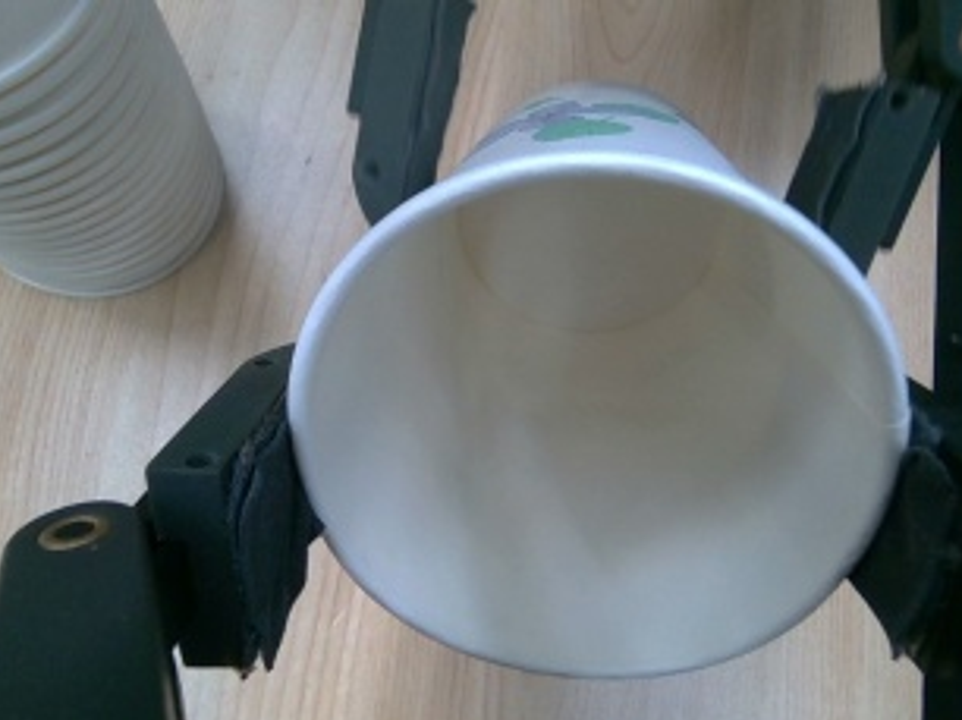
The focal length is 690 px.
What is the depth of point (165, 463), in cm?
6.8
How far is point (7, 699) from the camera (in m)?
0.048
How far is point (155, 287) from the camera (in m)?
0.200
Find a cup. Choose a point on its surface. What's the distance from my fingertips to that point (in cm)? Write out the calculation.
Where the fingertips would meet: pixel (548, 389), depth ≈ 11.2 cm
Cup: pixel (598, 391), depth ≈ 13.8 cm
Ahead = object depth - fingertip depth = 13.8 - 11.2 = 2.6 cm
Right of the fingertips ≈ 1.3 cm
Down from the fingertips ≈ 0.1 cm
Total distance = √(ahead² + right² + down²) = √(2.6² + 1.3² + 0.1²) = 2.9 cm
